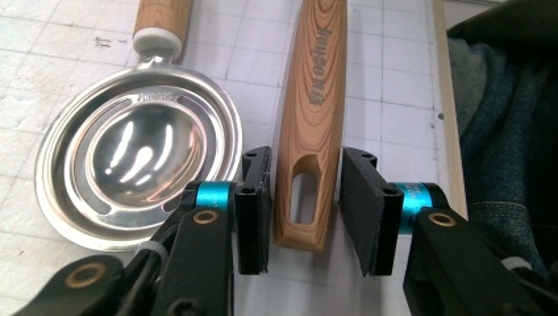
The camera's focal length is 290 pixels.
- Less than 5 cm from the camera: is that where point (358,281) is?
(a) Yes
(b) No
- b
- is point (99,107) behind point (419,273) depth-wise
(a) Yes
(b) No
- a
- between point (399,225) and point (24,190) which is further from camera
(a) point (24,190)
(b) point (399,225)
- a
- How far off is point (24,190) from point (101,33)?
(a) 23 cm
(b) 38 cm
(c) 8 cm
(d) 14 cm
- c
